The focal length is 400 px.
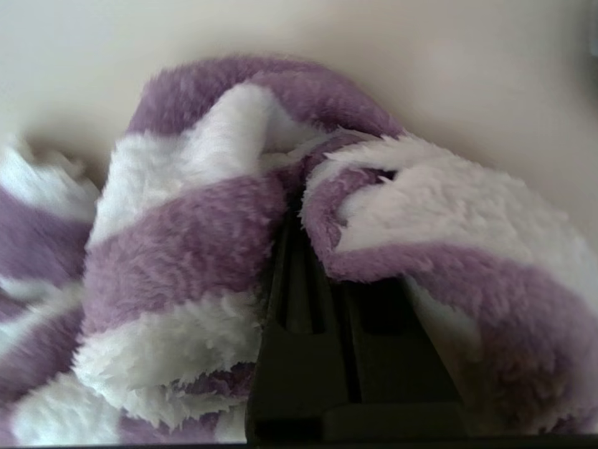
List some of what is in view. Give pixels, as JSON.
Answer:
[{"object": "towel", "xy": [194, 249]}]

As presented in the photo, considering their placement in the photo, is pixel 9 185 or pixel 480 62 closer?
pixel 480 62

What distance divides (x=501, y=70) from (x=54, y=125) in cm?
14.6

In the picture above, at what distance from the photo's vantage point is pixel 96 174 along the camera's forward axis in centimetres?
14.8

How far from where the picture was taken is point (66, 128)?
14.1 cm

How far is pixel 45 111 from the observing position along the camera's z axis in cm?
13.9

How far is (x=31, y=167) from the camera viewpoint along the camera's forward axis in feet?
0.458

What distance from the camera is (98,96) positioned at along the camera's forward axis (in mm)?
133

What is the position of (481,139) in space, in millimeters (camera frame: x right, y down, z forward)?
(53, -24, 116)

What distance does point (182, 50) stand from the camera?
0.122 m

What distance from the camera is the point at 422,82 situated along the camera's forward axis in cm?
11.3

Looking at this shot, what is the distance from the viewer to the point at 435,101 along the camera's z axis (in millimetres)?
114

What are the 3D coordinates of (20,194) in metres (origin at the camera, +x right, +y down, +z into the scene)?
(-0.103, -0.011, 0.147)

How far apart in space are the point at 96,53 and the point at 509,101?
0.125 meters

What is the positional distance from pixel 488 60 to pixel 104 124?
4.79 inches

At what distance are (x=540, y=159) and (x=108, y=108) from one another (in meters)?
0.136
